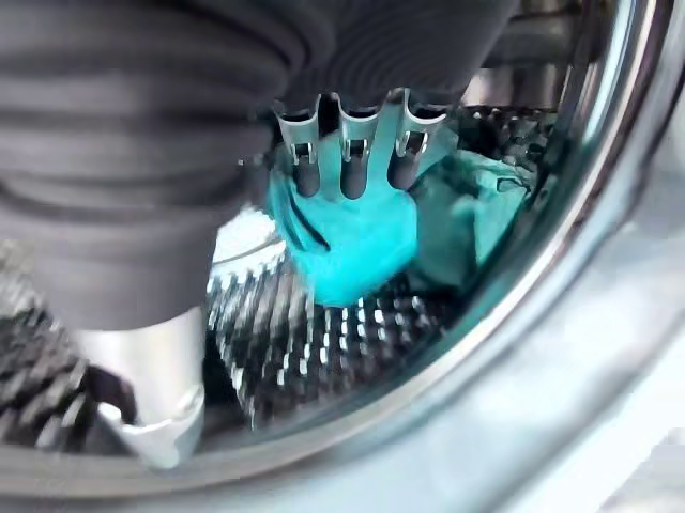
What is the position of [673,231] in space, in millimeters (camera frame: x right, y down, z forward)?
(153, -18, 148)

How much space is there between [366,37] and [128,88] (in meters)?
0.045

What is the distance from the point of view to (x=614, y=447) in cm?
14.5

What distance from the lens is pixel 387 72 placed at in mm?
76

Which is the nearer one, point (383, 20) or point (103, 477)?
point (383, 20)

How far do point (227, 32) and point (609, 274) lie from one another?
0.206 m

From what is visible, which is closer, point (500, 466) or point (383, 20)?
point (383, 20)

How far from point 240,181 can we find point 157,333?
0.035 metres

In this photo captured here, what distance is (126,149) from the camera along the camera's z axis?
4.9 centimetres

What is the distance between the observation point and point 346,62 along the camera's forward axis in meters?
0.071

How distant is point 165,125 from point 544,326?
20.6 centimetres

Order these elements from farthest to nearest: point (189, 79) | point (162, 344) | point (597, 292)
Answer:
point (597, 292) → point (162, 344) → point (189, 79)

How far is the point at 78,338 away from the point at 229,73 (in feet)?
0.187

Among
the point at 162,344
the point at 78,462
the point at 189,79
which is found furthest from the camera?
the point at 78,462

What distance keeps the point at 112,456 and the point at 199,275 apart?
106 mm

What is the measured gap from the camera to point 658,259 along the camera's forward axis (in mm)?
153

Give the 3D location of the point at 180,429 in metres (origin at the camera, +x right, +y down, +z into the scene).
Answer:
(-0.038, 0.041, 0.089)

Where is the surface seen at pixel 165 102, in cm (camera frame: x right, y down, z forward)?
(-2.3, -2.4, 4.8)

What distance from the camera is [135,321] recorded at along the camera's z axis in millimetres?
66

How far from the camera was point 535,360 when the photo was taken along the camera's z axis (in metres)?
0.181

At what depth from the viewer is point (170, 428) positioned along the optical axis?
8.7 centimetres

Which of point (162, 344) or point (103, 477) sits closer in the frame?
point (162, 344)

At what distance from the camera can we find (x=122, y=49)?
4.3 cm
